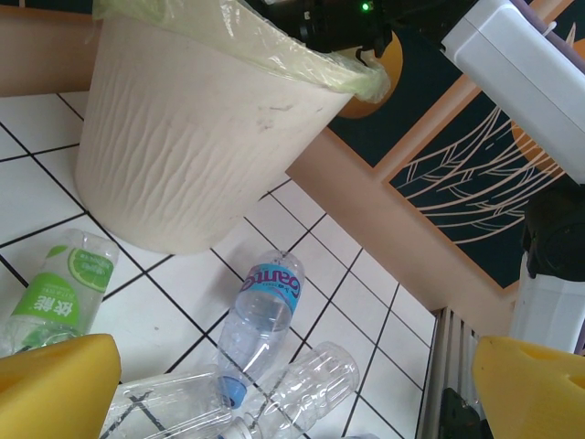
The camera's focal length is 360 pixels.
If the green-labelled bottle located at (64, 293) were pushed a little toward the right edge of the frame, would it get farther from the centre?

no

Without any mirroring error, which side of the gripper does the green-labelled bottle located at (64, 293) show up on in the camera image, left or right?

left

